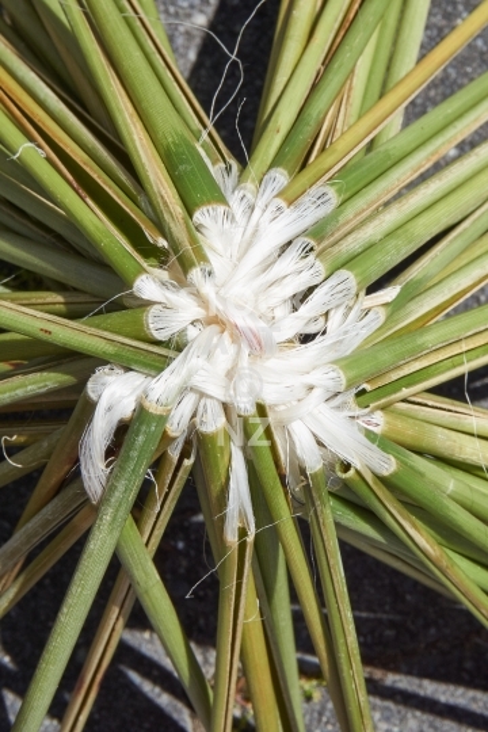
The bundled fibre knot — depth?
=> 42.2 cm
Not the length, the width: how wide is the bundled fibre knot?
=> 8.8 cm
